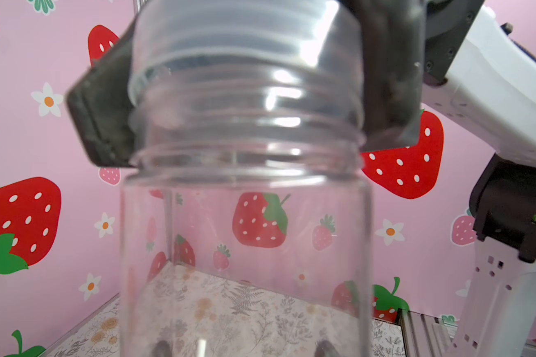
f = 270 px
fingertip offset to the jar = left: 0.000 m, then up: 0.048 m, then back: 0.025 m
